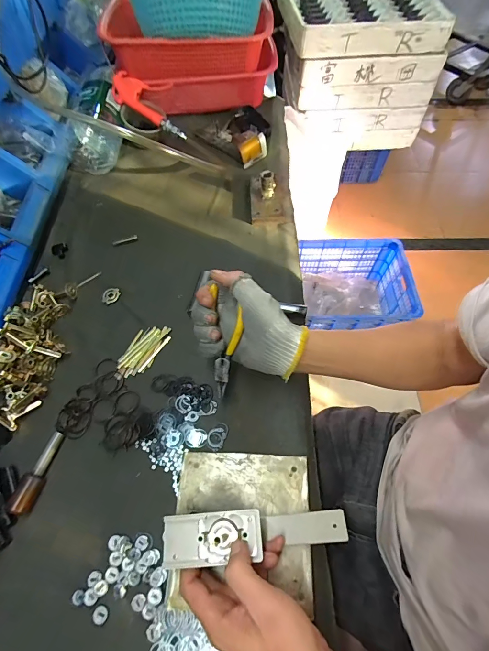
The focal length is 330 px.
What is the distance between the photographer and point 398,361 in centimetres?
41.9

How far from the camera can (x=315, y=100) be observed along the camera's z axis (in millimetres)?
1297

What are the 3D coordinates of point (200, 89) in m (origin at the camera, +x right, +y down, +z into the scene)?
(-0.100, -0.531, 0.745)

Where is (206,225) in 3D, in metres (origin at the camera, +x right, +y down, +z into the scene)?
(-0.071, -0.188, 0.623)

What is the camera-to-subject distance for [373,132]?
1.424 meters

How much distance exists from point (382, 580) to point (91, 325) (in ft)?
1.801

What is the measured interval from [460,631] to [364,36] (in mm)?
1530

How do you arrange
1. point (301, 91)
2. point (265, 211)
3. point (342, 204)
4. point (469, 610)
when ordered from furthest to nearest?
1. point (342, 204)
2. point (301, 91)
3. point (265, 211)
4. point (469, 610)

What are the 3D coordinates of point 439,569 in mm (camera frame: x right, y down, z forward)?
(208, 260, 353)

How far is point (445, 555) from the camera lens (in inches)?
13.58

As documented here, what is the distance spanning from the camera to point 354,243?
49.75 inches

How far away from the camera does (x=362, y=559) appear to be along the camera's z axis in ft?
1.437

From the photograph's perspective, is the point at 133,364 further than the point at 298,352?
Yes

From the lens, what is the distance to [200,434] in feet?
1.423

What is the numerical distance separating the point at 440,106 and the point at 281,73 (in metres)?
1.206

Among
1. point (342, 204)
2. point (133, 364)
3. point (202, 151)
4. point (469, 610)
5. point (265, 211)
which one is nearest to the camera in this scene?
point (469, 610)

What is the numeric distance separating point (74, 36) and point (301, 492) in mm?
1129

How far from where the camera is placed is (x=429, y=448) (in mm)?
443

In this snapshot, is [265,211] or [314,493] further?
[265,211]

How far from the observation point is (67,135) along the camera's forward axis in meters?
0.658

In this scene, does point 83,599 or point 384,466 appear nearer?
point 83,599

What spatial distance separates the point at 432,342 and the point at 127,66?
0.825 metres

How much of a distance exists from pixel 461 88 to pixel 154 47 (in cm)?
234.5
